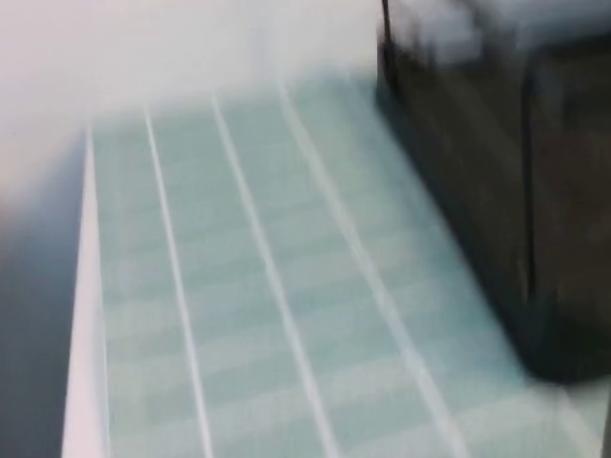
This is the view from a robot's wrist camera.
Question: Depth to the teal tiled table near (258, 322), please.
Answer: Around 40.3cm.

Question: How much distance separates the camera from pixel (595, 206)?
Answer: Around 43.5cm.

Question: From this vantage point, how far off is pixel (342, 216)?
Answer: Around 47.0cm.

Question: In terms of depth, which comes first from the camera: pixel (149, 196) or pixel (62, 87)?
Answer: Pixel (149, 196).

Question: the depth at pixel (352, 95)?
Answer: Around 59.9cm.

